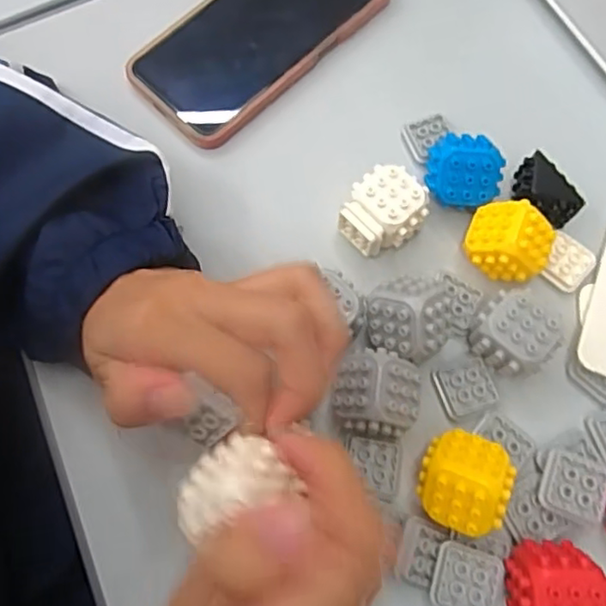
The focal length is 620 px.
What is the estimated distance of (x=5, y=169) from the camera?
0.29 m

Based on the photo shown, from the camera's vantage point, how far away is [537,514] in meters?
0.30

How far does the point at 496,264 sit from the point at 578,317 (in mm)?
54

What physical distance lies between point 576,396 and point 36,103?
0.31m

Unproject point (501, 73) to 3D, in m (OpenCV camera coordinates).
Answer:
(0.126, -0.149, 0.390)

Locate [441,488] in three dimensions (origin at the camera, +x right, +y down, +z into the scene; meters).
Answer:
(0.058, 0.077, 0.280)

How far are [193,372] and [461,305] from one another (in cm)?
16.3

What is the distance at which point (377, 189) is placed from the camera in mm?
318

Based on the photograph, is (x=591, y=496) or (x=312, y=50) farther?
(x=312, y=50)

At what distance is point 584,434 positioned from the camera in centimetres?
31.7

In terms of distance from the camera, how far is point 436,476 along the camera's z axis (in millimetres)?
279

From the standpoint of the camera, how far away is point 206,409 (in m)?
0.22

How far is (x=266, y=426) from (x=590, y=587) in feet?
0.49

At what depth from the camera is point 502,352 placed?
0.30 meters

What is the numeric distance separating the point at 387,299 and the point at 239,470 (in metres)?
0.12

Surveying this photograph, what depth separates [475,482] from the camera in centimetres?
27.3

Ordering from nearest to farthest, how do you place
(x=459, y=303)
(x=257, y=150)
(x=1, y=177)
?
(x=1, y=177) → (x=459, y=303) → (x=257, y=150)

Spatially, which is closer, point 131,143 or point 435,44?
point 131,143

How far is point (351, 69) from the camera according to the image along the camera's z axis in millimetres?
378

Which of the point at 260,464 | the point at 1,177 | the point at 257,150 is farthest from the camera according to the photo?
the point at 257,150

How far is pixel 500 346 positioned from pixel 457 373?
0.03m

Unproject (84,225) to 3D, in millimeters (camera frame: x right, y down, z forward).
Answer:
(-105, -38, 287)
